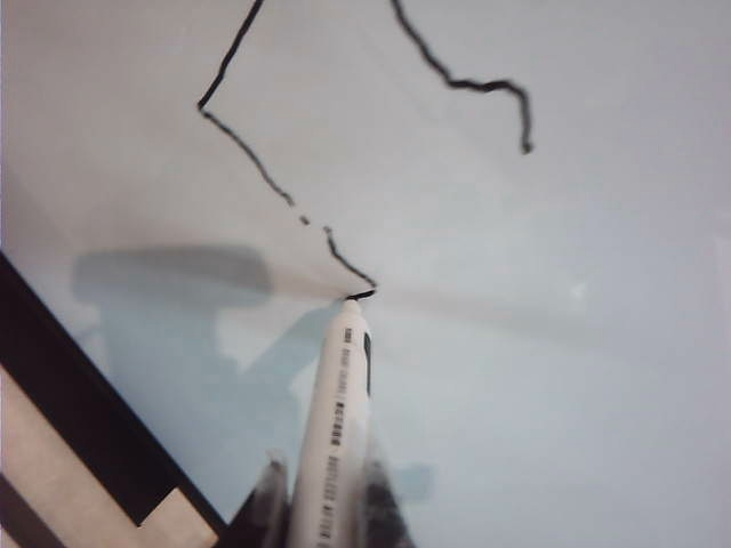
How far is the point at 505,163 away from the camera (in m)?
0.139

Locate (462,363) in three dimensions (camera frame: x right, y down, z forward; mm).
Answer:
(30, 30, 173)

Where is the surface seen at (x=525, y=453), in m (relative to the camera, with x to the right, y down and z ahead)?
(0.052, 0.061, 0.175)

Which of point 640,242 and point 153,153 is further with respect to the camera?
point 153,153

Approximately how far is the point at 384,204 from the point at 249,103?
0.056m

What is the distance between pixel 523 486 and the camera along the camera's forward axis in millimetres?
181

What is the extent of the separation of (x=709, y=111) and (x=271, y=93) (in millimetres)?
119

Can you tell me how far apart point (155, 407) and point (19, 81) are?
0.169 m

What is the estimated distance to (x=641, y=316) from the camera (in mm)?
138

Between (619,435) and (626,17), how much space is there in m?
0.114

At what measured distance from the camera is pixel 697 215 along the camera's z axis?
12.3 centimetres

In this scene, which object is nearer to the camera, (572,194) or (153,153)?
(572,194)

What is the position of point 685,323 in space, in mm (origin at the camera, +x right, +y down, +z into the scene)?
(80, 13, 134)

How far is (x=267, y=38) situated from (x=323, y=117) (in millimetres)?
28

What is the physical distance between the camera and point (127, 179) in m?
0.215

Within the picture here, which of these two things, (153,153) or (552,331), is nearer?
(552,331)

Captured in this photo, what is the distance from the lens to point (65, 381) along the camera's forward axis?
289mm

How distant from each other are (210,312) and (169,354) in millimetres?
47

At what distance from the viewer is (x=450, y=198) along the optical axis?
0.493 ft

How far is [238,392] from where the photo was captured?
0.240 metres

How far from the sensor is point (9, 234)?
0.280 m
